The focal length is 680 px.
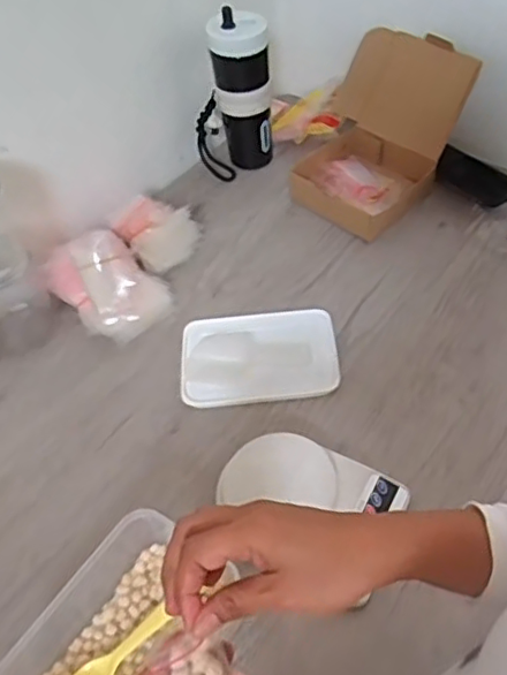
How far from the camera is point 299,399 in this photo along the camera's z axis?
0.795 metres

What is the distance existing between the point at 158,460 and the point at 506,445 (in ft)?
1.259

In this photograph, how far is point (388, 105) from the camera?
978 mm

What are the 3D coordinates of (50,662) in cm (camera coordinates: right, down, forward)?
(-17.3, 28.0, 63.5)

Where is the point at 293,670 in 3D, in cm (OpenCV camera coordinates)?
(3.7, 29.0, 61.6)

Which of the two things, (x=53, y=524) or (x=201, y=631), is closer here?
(x=201, y=631)

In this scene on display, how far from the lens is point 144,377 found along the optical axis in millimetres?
825

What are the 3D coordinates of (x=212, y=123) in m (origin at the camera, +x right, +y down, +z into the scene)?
(-0.060, -0.322, 1.005)

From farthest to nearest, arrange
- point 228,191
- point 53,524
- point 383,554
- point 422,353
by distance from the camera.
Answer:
1. point 228,191
2. point 422,353
3. point 53,524
4. point 383,554

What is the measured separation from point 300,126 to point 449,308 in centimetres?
38.9

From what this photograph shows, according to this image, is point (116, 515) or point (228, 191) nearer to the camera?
point (116, 515)

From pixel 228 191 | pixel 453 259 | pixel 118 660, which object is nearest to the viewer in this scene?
pixel 118 660

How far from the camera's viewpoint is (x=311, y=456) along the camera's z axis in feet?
2.374

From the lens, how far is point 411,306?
2.855 ft

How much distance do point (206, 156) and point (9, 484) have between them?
0.552 metres

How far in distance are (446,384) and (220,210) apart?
44.8 centimetres

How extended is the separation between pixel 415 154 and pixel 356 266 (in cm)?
21.8

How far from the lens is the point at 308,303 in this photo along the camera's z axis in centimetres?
87.8

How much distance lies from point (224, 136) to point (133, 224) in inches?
8.47

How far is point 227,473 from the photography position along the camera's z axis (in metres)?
0.703

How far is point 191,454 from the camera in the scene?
29.90 inches

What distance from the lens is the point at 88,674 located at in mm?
611

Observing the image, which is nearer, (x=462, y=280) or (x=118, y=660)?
(x=118, y=660)
